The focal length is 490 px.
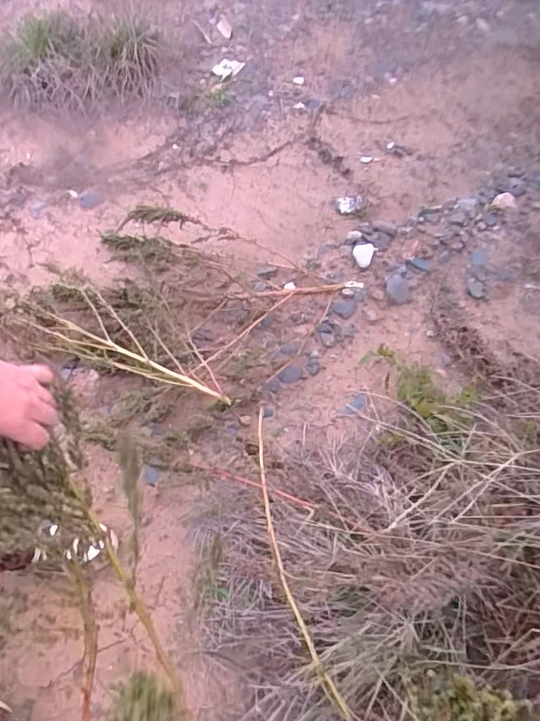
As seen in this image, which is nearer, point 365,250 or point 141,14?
point 365,250

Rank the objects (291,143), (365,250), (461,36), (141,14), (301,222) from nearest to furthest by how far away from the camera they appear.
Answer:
(365,250), (301,222), (291,143), (461,36), (141,14)

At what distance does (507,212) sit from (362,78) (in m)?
0.704

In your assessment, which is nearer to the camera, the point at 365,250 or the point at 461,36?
the point at 365,250

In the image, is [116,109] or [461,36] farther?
[461,36]

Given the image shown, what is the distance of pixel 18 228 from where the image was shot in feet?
4.411

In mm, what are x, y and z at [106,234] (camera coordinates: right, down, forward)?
(-438, -337, 1308)

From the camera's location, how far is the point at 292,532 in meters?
0.819

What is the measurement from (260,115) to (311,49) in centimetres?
35.6

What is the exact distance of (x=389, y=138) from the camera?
58.14 inches

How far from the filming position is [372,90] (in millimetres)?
1533

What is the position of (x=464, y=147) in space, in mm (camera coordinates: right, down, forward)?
(576, -631, 1454)

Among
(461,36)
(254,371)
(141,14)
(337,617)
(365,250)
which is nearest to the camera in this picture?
(337,617)

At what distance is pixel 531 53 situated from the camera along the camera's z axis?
1.630 m

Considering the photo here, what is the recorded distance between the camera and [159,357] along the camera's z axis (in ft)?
3.206

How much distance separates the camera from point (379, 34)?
1.825m

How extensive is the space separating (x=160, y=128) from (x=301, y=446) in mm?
1167

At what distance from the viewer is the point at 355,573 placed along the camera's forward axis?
0.756 meters

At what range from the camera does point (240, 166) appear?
1.470 m

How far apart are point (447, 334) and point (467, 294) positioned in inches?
5.41

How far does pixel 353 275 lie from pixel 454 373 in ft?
1.060

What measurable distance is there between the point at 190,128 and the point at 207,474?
3.875 ft

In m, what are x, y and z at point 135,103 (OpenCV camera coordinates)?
(-0.449, -0.860, 1.639)
